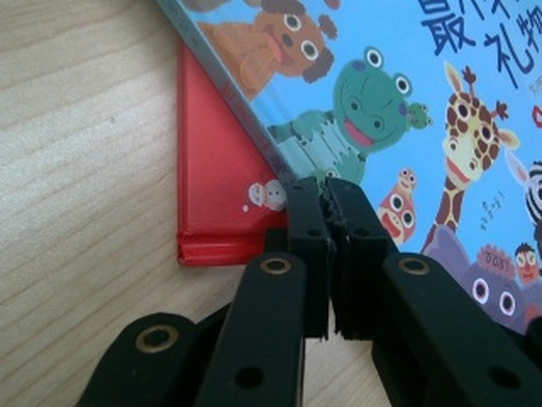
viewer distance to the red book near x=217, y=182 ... 10.5 cm
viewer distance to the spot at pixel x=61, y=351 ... 9.3 cm
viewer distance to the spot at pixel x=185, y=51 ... 11.0 cm
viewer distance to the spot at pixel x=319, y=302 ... 7.8 cm
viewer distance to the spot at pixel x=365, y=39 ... 12.6 cm
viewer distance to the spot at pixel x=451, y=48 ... 14.6 cm
